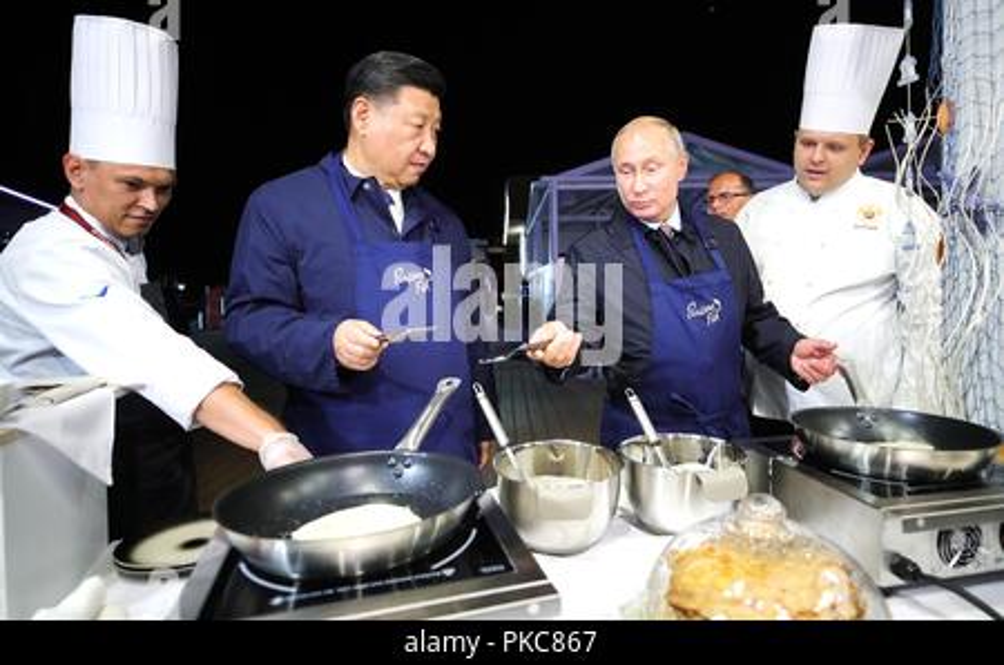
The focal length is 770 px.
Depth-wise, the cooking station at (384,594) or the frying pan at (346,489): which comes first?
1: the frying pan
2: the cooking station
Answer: 2
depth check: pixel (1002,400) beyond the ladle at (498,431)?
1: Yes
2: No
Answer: 1
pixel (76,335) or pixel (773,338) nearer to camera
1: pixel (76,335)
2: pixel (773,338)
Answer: 1
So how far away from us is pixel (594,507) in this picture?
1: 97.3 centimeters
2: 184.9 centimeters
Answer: 1
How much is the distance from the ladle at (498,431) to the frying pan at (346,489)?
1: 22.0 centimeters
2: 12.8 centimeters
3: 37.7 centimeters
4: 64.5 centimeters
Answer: 1
